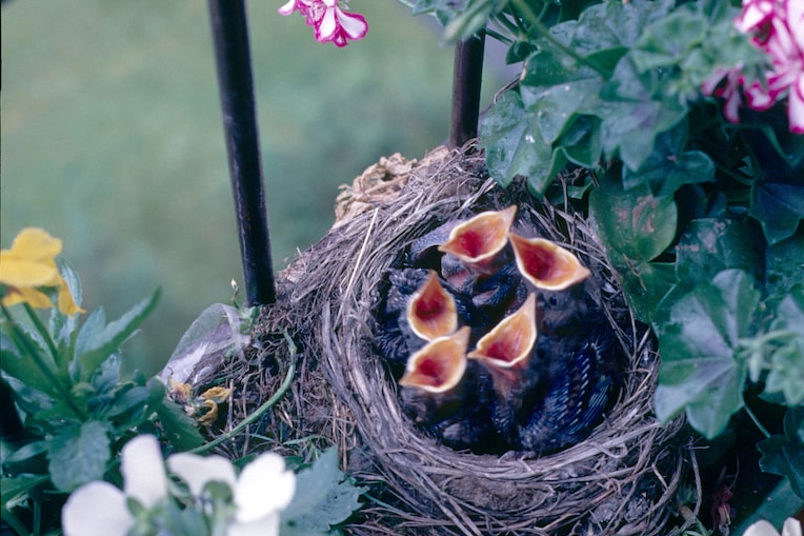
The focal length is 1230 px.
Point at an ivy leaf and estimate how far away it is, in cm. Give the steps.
Location: (705, 350)
Endpoints: (690, 423), (722, 272)
Size in pixels = √((722 - 690)² + (423 - 272)²) = 154 px
Physical size ≈ 5.4 cm
Distance from the camera = focal length · physical size / size in pixels = 1230 · 5.4 / 154 = 43.1 cm
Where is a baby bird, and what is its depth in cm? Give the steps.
Location: (482, 260)
Endpoints: (478, 214), (487, 313)
Size in pixels = √((487 - 478)² + (313 - 214)²) = 99 px
Physical size ≈ 4.3 cm
Distance from the camera = focal length · physical size / size in pixels = 1230 · 4.3 / 99 = 53.4 cm
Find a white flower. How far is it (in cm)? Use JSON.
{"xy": [109, 504], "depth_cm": 36.3}
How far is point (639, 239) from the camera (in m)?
0.496
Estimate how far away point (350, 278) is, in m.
0.541
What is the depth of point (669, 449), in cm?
50.1
